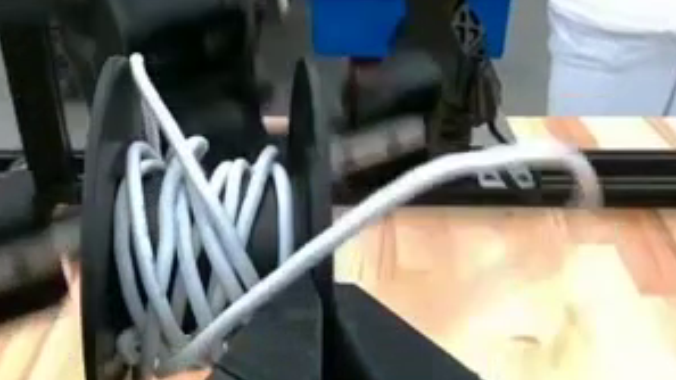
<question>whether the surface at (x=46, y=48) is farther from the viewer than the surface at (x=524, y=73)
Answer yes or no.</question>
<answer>no</answer>
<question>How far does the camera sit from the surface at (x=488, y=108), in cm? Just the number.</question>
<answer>65.5</answer>
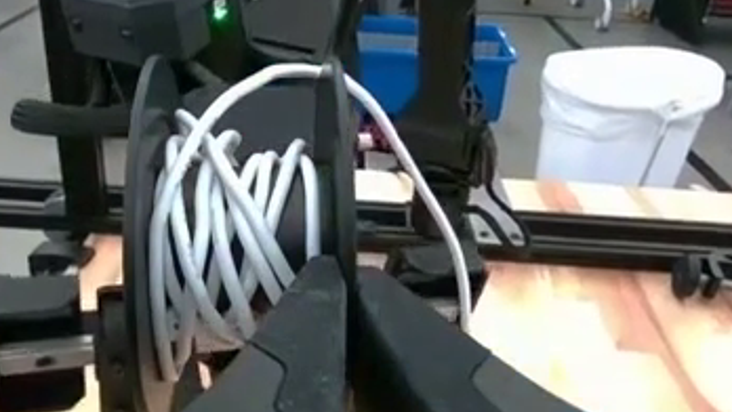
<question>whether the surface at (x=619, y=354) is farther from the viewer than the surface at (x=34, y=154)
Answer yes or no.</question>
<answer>no</answer>
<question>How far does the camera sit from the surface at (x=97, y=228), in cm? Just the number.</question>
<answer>67.4</answer>
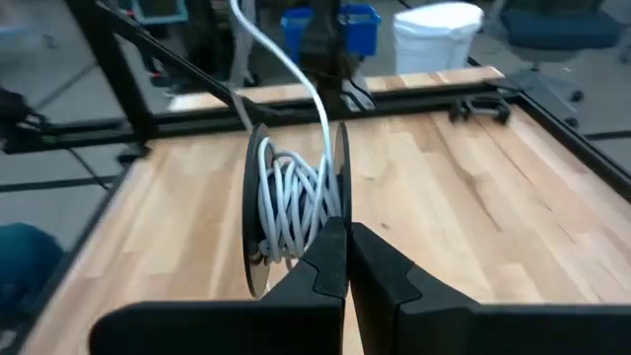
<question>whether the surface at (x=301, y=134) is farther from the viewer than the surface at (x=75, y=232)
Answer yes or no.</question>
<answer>no</answer>
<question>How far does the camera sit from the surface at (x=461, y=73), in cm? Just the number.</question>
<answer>72.2</answer>
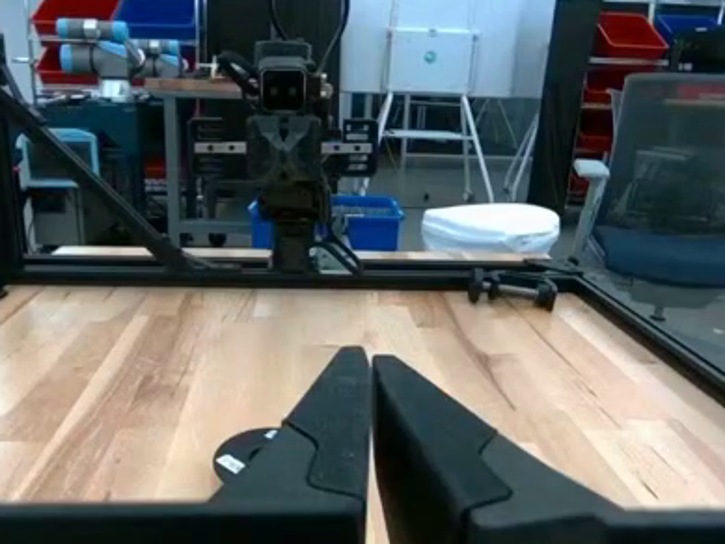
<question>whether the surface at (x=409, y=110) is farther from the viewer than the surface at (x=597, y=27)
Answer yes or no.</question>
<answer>yes</answer>
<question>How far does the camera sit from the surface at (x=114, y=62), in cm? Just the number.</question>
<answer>236.8</answer>
